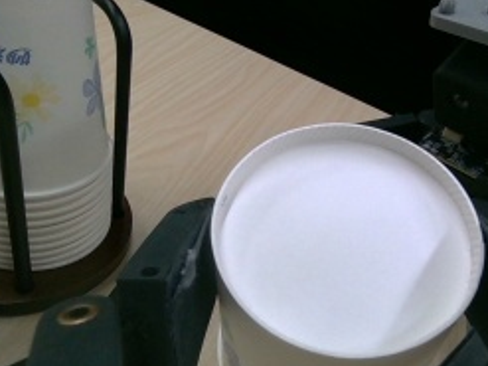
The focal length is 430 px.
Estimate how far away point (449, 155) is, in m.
0.172
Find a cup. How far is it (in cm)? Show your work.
Pixel: (348, 240)
Edge pixels: (221, 282), (479, 277)
Span in the image = sqrt((479 - 221)**2 + (282 - 277)**2) = 258 px
True span ~ 4.8 cm
Distance = focal length * true span / span in the image = 430 * 4.8 / 258 = 8.0 cm
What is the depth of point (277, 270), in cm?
8.3
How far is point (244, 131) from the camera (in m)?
0.380
